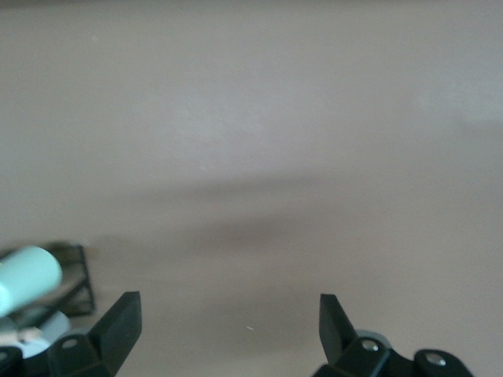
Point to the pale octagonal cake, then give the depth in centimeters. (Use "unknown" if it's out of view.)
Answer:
unknown
What's the straight-line gap from fingertip to the mint-green cup? (Use "unknown" if it's out of view.)
Answer:
40.7 centimeters
